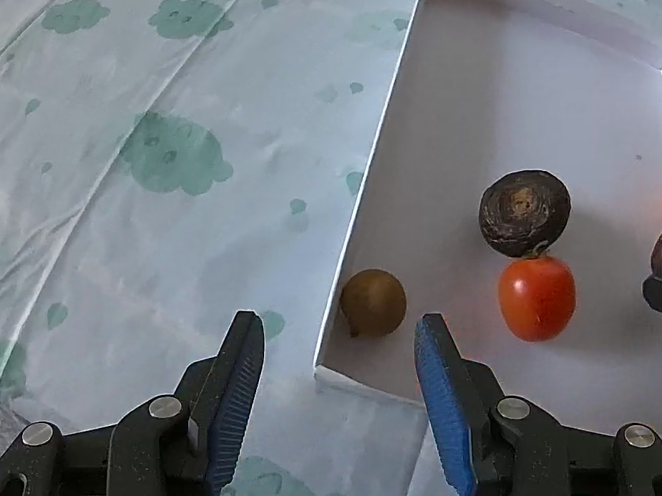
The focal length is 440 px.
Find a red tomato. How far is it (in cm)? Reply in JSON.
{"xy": [534, 288], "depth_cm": 15.0}
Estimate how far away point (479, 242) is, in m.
0.191
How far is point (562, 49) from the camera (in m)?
0.268
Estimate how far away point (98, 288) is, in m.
0.176
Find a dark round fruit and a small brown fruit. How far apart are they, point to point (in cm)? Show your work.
Dark round fruit: pixel (522, 213), depth ≈ 16.7 cm
Small brown fruit: pixel (371, 300), depth ≈ 15.5 cm
Offset in the image plane ≈ 7.0 cm
Depth offset = 16.7 - 15.5 = 1.2 cm
Straight-line distance = sqrt(offset in the image plane^2 + depth offset^2) = sqrt(7.0^2 + 1.2^2) = 7.1 cm
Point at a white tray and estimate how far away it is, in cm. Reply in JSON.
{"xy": [514, 74], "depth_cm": 24.9}
